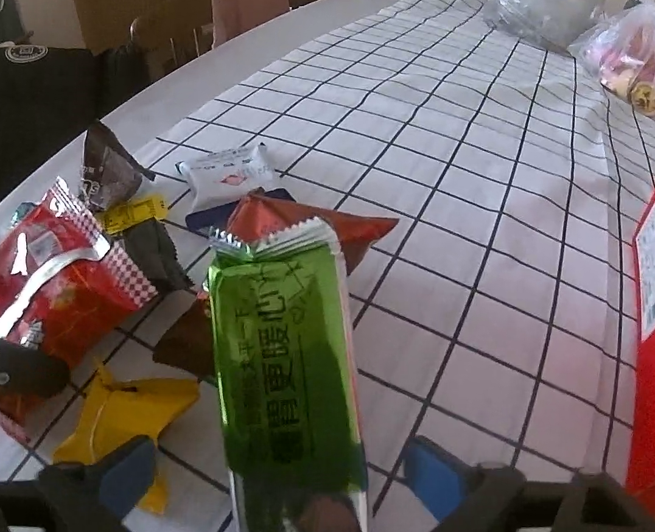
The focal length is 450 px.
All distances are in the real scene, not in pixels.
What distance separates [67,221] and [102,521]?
0.168 meters

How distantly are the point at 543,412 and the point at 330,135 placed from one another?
0.818ft

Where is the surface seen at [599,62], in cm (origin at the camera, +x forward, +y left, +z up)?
(51.7, -39.0, 30.5)

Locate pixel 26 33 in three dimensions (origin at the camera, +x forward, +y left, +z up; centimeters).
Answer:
(140.0, 119.3, 103.5)

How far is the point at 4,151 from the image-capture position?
523 mm

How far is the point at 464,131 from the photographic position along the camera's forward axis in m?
0.363

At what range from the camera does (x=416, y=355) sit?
0.209m

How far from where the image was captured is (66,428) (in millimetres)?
172

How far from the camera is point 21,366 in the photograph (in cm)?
13.6

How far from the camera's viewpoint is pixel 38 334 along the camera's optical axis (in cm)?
15.5

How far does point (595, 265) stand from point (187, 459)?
0.872 feet

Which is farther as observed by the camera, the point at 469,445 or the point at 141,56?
the point at 141,56

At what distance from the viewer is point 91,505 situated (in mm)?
63

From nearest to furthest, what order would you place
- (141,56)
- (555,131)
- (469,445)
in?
1. (469,445)
2. (555,131)
3. (141,56)

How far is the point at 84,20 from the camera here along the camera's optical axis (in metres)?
1.720

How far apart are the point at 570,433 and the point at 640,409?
47 millimetres

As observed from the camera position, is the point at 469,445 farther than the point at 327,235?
Yes

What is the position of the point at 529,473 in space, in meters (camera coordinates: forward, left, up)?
(0.168, -0.091, -0.086)

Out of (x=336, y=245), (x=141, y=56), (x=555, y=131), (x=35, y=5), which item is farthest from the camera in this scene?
(x=35, y=5)

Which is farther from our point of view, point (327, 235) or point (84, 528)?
point (327, 235)

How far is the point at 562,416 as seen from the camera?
18.8cm

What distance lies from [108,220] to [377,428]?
195mm

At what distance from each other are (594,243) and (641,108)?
1.243 feet
